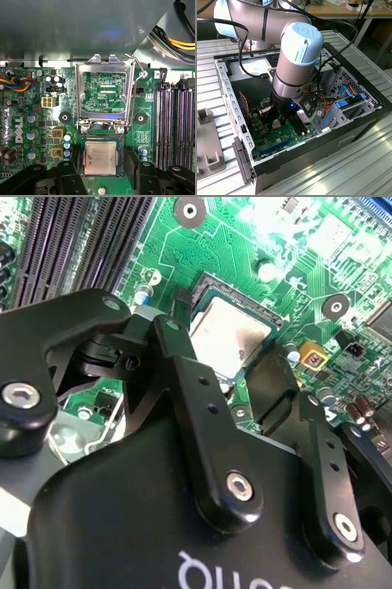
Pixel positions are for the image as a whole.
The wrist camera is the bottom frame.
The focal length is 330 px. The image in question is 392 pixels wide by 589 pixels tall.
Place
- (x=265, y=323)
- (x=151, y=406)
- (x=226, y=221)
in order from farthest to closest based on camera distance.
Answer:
(x=265, y=323) > (x=226, y=221) > (x=151, y=406)

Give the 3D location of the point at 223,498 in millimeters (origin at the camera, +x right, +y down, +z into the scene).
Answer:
(5, 20, 63)

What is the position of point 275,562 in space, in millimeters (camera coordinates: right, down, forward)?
(16, 34, 65)

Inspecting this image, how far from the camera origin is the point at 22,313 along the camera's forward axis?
0.272ft

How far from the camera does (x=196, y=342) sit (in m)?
0.148

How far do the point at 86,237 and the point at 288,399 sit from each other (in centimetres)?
10.1

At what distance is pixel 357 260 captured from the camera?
5.11 inches

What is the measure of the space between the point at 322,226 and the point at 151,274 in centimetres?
7.0

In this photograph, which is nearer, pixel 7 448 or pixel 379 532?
pixel 7 448

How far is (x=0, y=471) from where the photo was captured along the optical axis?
0.203 feet

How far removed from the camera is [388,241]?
0.125 metres

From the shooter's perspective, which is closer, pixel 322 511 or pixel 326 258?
pixel 322 511

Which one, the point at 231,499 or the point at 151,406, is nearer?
the point at 231,499

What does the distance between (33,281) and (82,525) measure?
0.366 ft

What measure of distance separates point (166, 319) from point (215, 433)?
53 millimetres

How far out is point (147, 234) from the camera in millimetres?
124

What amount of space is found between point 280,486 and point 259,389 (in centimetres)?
7.0

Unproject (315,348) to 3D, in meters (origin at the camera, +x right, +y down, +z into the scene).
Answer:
(0.056, -0.021, 0.151)

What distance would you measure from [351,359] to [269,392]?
0.053 m

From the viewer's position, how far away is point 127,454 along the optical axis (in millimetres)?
68

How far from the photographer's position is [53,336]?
82 mm

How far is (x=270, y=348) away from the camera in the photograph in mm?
149

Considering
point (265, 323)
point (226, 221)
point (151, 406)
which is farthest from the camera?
point (265, 323)
